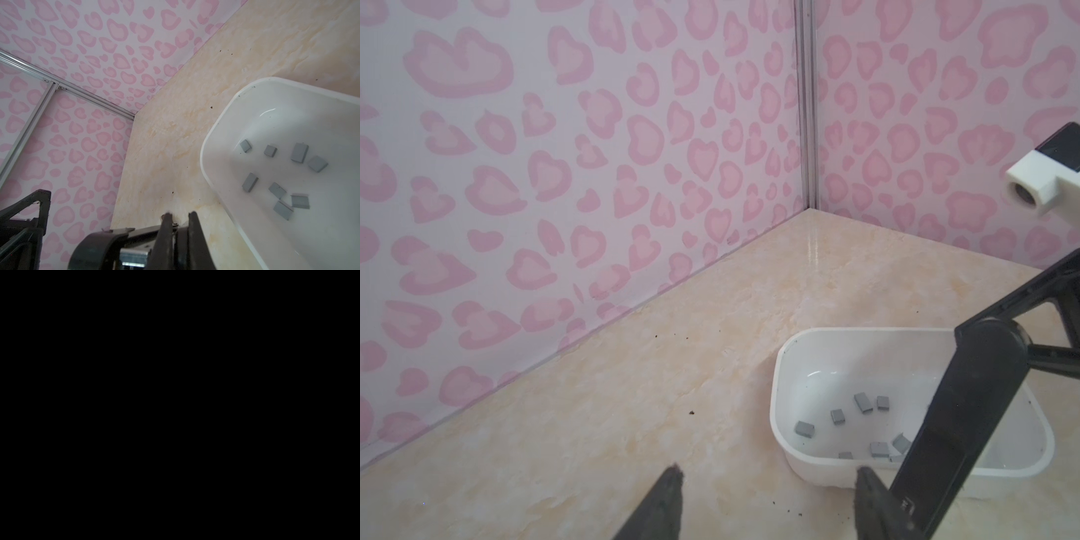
1. Looking at this frame, how far are the fingertips from the white tray @ x=868, y=332? In millimetres, please.
331
